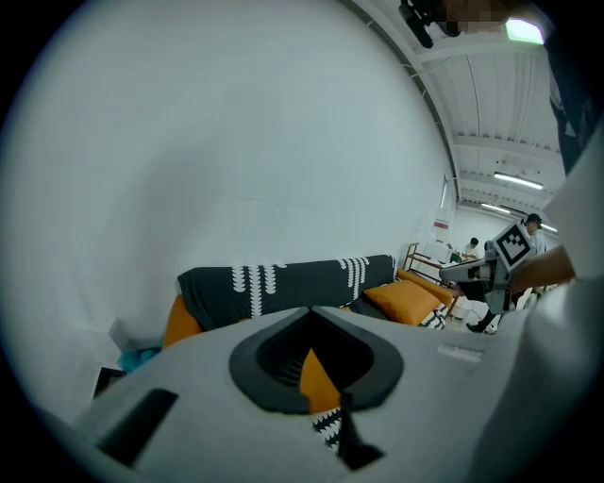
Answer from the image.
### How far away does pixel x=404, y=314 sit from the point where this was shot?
Around 668 millimeters

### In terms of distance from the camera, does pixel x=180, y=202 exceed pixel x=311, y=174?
No

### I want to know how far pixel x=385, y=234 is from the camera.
Around 1134 millimeters

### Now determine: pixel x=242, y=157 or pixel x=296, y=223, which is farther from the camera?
Pixel x=296, y=223

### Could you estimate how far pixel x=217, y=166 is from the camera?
Around 432 millimeters

